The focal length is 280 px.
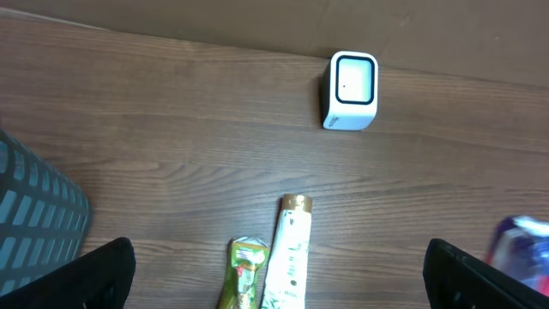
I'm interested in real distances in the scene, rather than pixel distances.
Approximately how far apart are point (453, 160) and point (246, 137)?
0.42m

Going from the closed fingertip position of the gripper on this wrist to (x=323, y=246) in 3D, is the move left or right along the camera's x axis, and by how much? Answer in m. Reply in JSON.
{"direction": "right", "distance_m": 0.080}

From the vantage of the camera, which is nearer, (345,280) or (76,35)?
(345,280)

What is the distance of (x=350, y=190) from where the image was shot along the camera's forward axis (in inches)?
19.95

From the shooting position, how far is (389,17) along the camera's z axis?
496mm

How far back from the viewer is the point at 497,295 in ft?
0.20

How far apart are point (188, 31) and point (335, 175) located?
397mm

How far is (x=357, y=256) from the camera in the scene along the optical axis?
0.47 meters

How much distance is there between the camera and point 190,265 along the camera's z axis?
16.69 inches

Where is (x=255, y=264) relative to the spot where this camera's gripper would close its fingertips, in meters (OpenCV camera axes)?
(-0.030, 0.124, 0.305)

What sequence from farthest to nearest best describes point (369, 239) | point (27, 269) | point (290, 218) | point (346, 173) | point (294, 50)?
1. point (294, 50)
2. point (346, 173)
3. point (369, 239)
4. point (290, 218)
5. point (27, 269)

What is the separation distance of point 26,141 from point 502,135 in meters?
0.92

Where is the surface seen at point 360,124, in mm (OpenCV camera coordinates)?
(158, -58, 525)

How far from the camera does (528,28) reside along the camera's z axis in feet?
1.66

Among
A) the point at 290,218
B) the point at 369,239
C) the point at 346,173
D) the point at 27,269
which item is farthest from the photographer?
the point at 346,173

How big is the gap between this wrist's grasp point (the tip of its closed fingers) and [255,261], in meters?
0.33

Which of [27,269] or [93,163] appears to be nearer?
[27,269]

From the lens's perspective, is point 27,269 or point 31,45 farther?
point 31,45

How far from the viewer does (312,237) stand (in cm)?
46.9

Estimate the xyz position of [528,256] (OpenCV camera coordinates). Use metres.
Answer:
(0.478, 0.191, 0.524)

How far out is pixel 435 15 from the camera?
486 mm

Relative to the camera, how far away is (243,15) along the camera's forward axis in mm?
504

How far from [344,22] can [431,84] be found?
0.26m

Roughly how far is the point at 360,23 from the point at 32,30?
1.972 feet

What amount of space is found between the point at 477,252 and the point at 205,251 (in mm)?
489

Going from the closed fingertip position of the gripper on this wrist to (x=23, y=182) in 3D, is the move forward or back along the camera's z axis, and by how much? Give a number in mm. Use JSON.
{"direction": "forward", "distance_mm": 147}

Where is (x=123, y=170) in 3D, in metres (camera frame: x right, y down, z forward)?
(-0.251, 0.024, 0.452)
